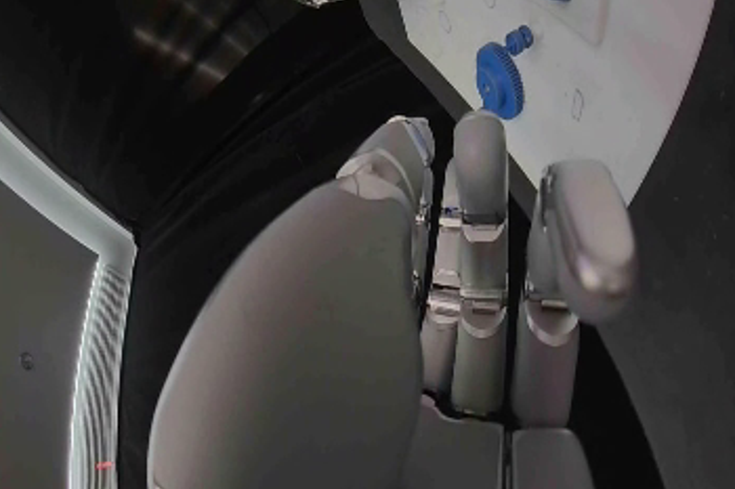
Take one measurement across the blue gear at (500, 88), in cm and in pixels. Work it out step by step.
Actual span ≈ 5.4 cm
Endpoints: (486, 44), (510, 116)
Span in pixels = √((510 − 486)² + (116 − 44)²) = 76 px
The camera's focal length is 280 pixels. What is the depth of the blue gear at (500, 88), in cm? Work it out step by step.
Distance from the camera = focal length × actual span ÷ span in pixels = 280 × 5.4 ÷ 76 = 19.9 cm
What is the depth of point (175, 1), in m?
0.753
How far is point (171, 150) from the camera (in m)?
1.137
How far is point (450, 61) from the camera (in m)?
0.317
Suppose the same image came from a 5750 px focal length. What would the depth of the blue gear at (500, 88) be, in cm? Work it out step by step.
Distance from the camera = focal length × actual span ÷ span in pixels = 5750 × 5.4 ÷ 76 = 408.6 cm
